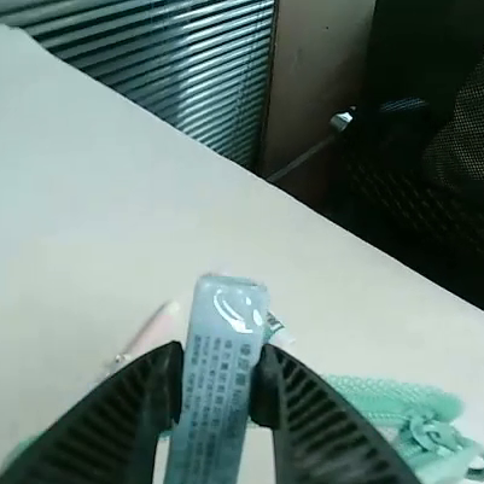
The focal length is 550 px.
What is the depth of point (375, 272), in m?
0.415
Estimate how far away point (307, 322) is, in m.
0.381
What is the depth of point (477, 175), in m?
0.726
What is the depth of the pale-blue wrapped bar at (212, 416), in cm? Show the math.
Actual size ≈ 1.6 cm
Edge pixels: (181, 411), (246, 423)
Size in pixels = sqrt((246 - 181)^2 + (423 - 411)^2) = 66 px
Depth = focal length * actual size / size in pixels = 550 * 1.6 / 66 = 13.3 cm
